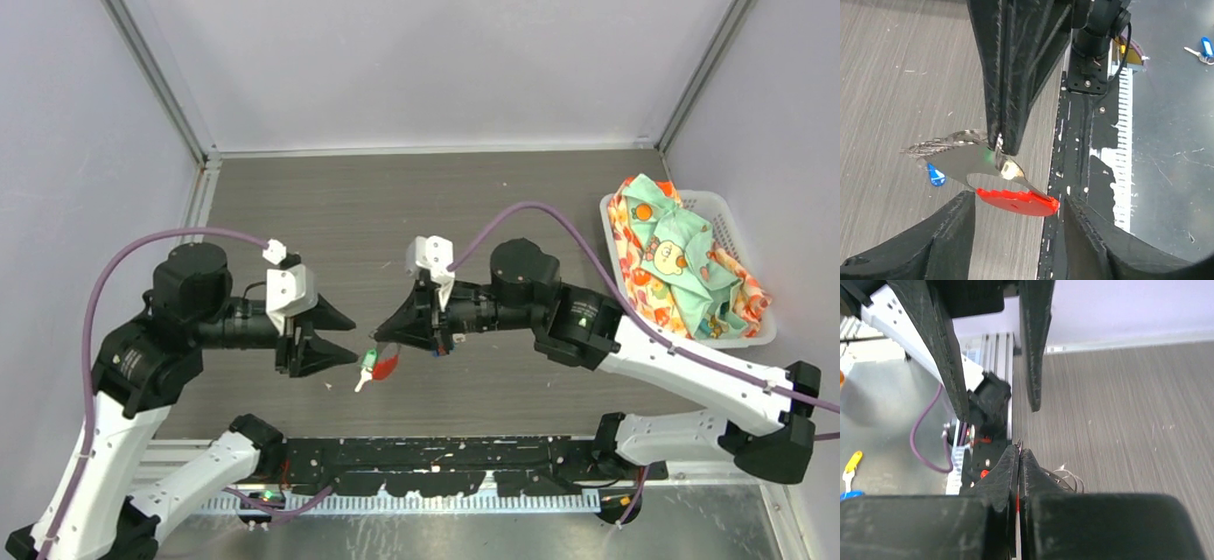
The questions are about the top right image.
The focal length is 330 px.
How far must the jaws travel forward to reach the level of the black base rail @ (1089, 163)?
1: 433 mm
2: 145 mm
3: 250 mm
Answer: 3
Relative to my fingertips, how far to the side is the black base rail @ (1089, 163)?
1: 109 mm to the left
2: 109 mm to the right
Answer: 2
